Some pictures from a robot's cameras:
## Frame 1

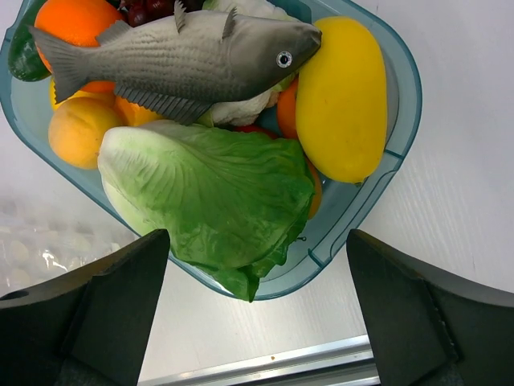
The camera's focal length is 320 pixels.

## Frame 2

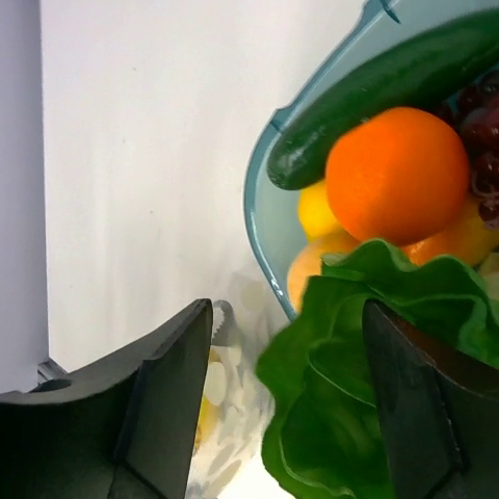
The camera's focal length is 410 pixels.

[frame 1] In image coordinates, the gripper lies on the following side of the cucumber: right.
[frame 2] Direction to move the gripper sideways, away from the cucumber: left.
